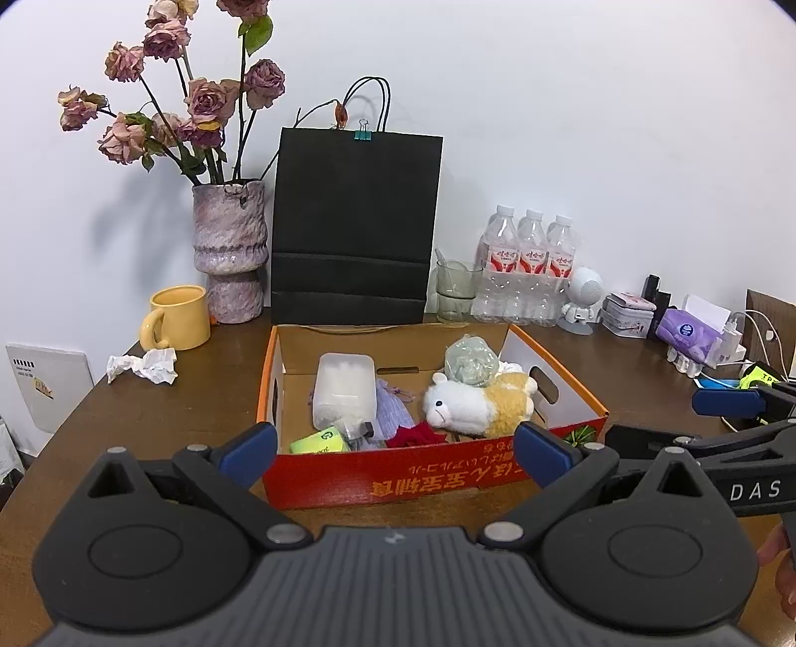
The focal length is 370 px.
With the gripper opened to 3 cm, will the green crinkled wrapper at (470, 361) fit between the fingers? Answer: nope
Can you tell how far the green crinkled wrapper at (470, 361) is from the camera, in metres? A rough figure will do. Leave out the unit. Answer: 0.41
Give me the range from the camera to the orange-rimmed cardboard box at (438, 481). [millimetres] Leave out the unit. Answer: 300
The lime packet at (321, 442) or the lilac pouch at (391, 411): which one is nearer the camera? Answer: lime packet
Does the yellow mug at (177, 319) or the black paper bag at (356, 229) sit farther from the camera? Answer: black paper bag
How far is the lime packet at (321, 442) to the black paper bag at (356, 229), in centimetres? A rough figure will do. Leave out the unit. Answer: 35
